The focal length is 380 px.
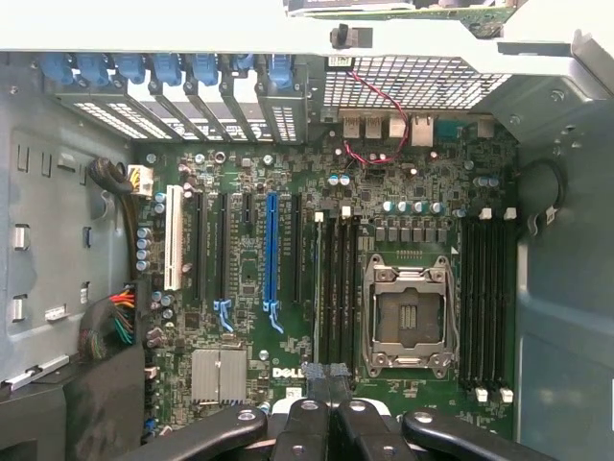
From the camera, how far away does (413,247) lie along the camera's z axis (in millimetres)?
320

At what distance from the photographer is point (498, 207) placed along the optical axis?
1.041 ft

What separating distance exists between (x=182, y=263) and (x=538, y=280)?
290mm

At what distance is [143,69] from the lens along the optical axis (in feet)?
0.678

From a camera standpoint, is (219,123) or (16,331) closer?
(16,331)

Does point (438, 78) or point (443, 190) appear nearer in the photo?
point (438, 78)

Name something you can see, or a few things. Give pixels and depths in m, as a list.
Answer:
- CPU socket (409,318): 0.318 m

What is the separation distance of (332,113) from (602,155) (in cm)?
17.9

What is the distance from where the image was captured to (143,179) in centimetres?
30.4

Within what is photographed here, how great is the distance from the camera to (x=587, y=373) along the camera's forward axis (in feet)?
0.779

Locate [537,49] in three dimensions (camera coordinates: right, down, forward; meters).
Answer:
(0.116, -0.093, 0.188)

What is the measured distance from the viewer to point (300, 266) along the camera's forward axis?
317mm

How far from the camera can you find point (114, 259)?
30.0 centimetres

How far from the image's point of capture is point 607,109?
0.199 metres

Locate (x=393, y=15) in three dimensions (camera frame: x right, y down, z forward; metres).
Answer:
(0.062, -0.154, 0.264)

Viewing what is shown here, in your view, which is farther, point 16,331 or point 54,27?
point 16,331

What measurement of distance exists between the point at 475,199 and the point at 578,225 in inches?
3.24

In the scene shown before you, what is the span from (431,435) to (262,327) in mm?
247
